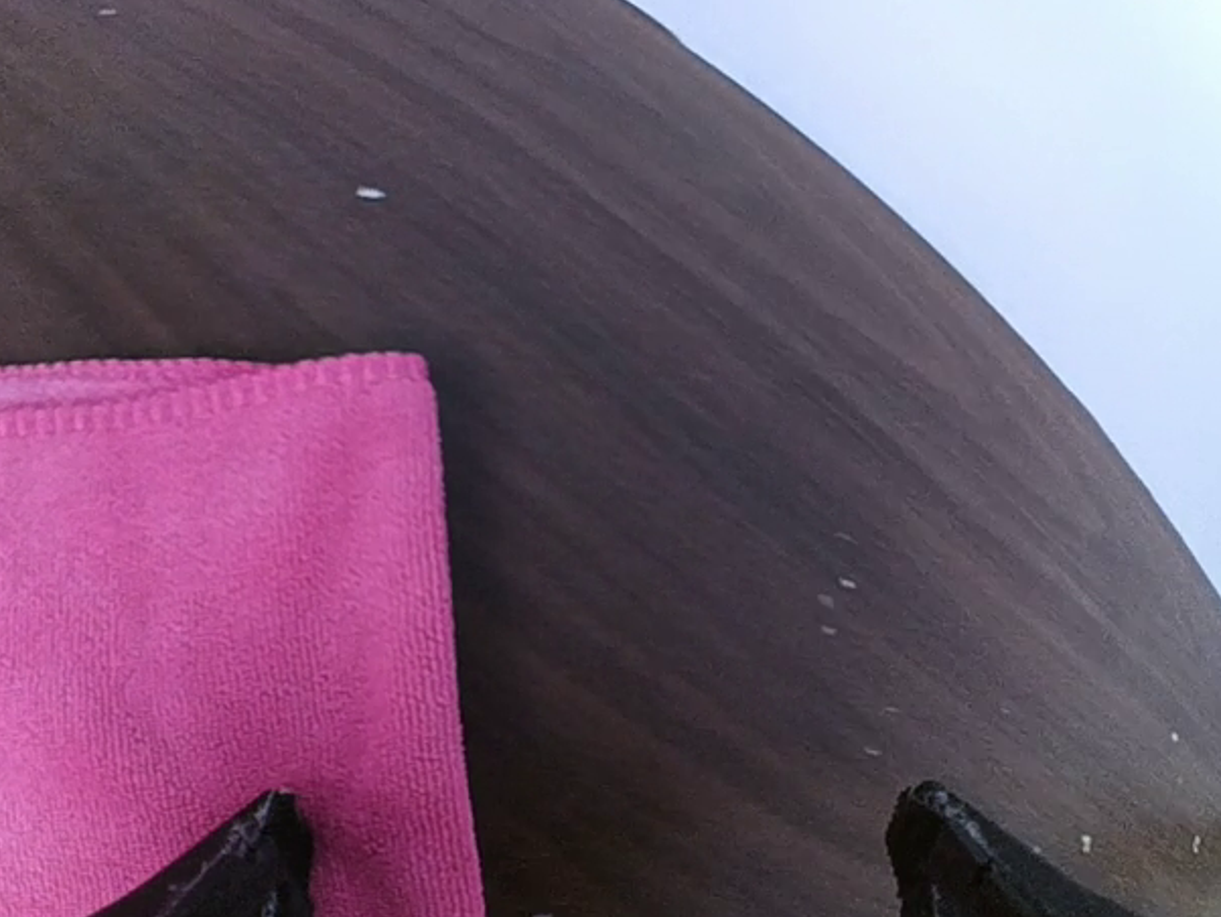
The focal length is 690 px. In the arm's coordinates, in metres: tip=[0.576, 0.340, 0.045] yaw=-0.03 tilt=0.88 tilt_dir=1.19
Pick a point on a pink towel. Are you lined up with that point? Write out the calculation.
Pink towel: at (191, 597)
Going straight down, the gripper lands at: (553, 823)
Gap right in the picture ≈ -0.064 m
Gap up in the picture ≈ 0.034 m
Picture right, in the arm's axes = (cos(yaw), sin(yaw)) = (cos(-0.03), sin(-0.03)) = (1.000, -0.030)
Picture up, in the arm's axes = (-sin(yaw), cos(yaw)) = (0.030, 1.000)
Move = gap right * picture right + gap up * picture up = -0.064 * (1.000, -0.030) + 0.034 * (0.030, 1.000) = (-0.063, 0.036) m
New position = tip + move = (0.576, 0.340) + (-0.063, 0.036) = (0.513, 0.376) m
Distance to move = sqrt((-0.063)^2 + 0.036^2) = 0.073 m
Lined up (within 0.02 m)? 0.073 >= 0.02, so no
